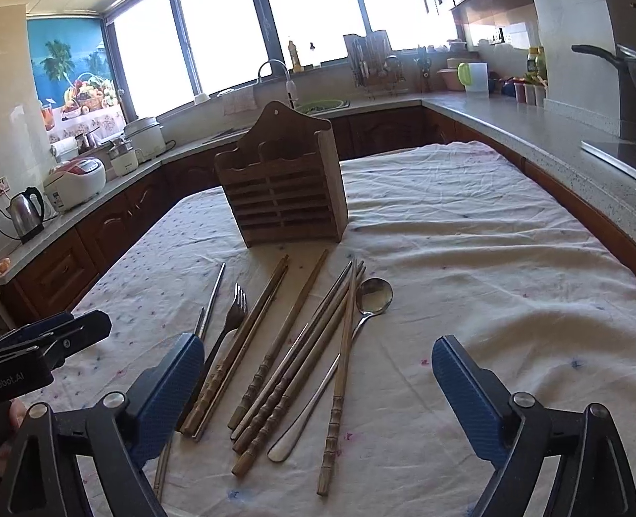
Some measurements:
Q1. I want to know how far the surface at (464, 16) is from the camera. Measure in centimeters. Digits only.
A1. 131.5

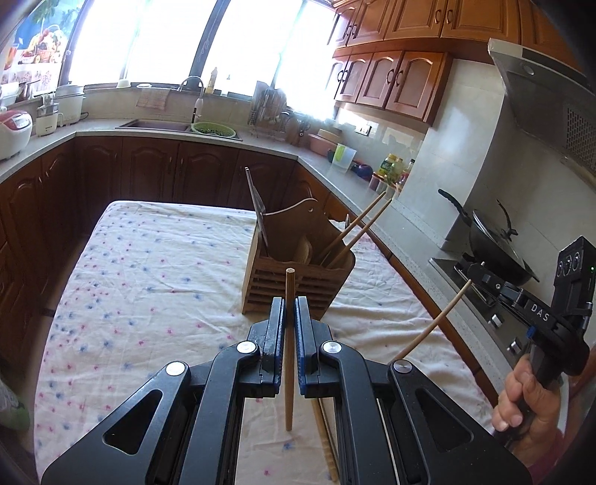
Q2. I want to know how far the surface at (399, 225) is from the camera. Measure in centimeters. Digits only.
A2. 83.7

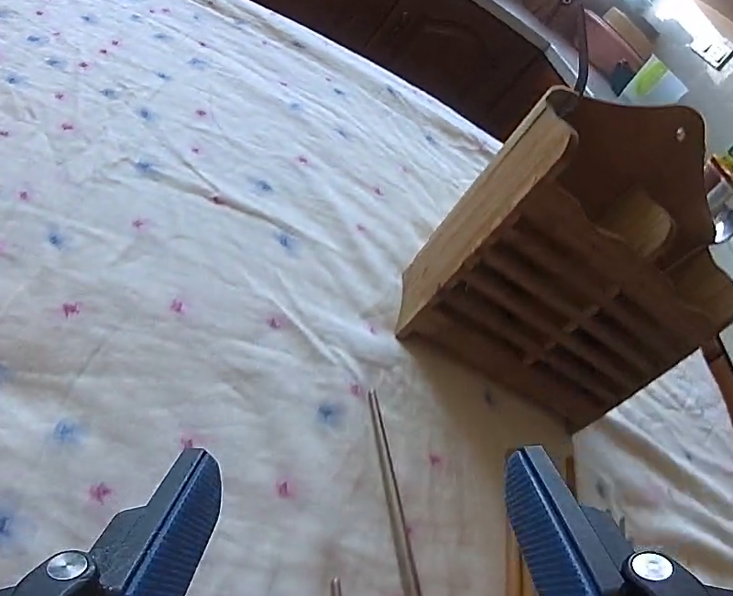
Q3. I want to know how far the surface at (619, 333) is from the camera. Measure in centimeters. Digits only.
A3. 28.0

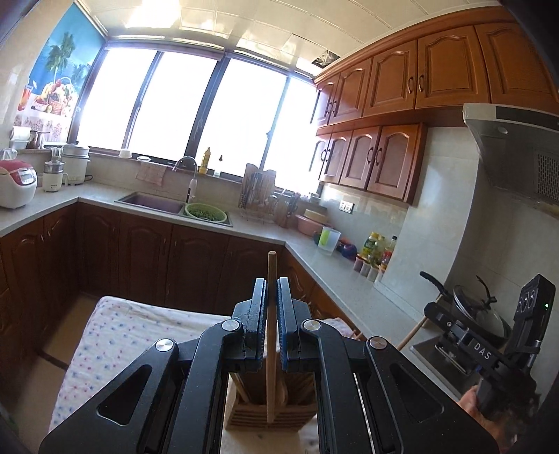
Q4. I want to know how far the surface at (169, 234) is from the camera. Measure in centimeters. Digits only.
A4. 120.1

